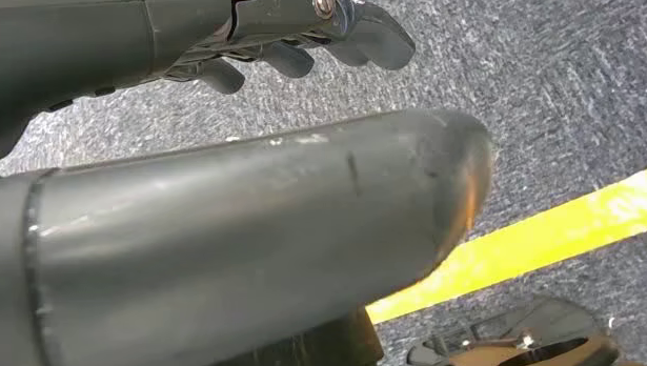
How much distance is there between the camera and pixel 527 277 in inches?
19.46

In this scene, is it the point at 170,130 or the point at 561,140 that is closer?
the point at 561,140

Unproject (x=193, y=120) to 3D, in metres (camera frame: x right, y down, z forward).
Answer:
(-0.223, -0.107, 0.755)

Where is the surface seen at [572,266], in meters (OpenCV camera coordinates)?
(0.250, 0.084, 0.477)

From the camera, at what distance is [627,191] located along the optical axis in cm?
46.7

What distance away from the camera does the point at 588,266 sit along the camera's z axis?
47.1cm

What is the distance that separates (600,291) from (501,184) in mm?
138

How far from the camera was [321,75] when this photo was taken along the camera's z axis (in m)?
0.65

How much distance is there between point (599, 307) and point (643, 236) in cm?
8.1

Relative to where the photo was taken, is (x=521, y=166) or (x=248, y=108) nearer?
(x=521, y=166)

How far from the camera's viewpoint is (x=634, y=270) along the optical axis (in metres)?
0.45

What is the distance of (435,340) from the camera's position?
51.8cm

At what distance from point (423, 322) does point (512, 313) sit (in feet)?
0.32

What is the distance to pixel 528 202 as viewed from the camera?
502 millimetres

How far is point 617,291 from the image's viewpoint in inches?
17.98

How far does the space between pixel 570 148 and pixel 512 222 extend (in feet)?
0.32

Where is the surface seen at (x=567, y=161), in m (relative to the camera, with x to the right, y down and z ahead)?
(0.255, -0.023, 0.491)

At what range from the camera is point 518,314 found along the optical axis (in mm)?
487

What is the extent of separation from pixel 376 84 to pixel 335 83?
0.06m

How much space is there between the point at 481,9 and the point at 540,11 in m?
0.07

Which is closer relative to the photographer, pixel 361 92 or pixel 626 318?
pixel 626 318
